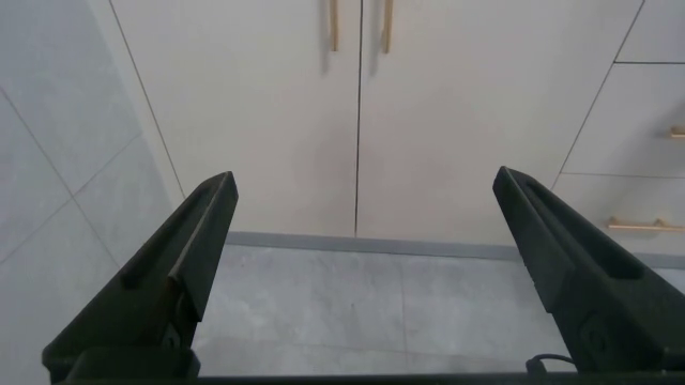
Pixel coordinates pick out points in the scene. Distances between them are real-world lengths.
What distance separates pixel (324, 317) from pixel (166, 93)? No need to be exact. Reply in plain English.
Approximately 23 inches.
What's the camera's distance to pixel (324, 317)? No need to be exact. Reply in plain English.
About 33 inches from the camera.
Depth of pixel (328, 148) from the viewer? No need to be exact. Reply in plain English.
Estimated at 27 inches.
